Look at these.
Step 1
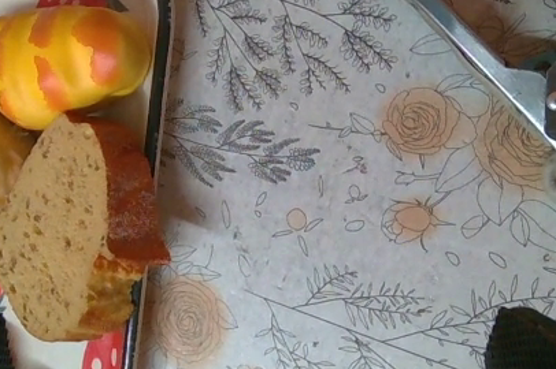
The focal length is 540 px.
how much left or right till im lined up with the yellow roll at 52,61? It's 8.7 centimeters to the left.
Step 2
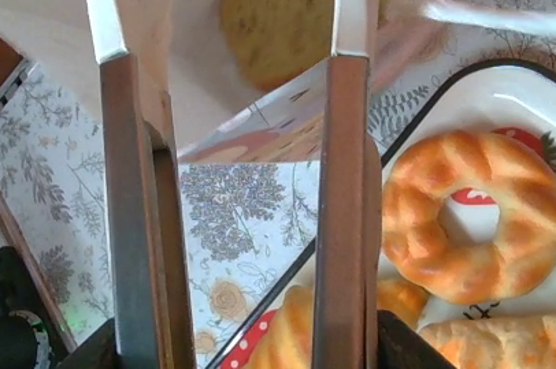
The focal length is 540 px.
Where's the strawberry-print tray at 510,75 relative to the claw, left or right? Hmm, right.
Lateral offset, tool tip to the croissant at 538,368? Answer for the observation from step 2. Roughly 14.7 centimeters to the right for the croissant at 538,368.
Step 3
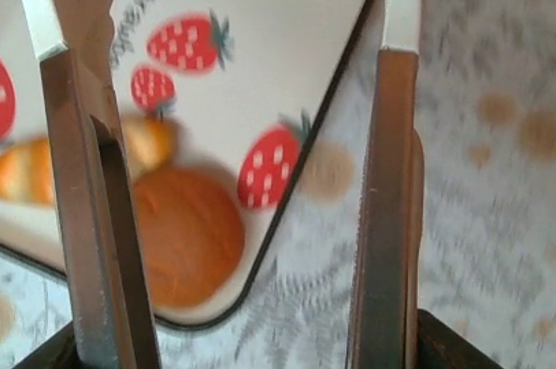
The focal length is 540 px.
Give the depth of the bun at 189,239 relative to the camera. It's about 33.6 centimeters away.
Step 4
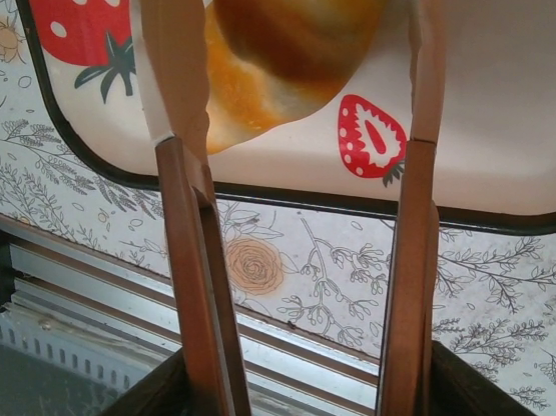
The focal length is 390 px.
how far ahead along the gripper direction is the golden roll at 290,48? Roughly 7.8 centimeters.
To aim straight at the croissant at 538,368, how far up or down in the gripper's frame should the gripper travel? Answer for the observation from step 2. It's 13.9 centimeters down.
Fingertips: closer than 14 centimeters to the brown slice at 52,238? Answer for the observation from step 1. No.
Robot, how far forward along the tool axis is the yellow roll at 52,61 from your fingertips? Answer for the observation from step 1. Roughly 16.3 centimeters.
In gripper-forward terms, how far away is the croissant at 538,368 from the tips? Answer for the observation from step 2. Close to 11.7 centimeters.
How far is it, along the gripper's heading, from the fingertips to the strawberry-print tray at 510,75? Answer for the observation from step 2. Looks like 24.7 centimeters.
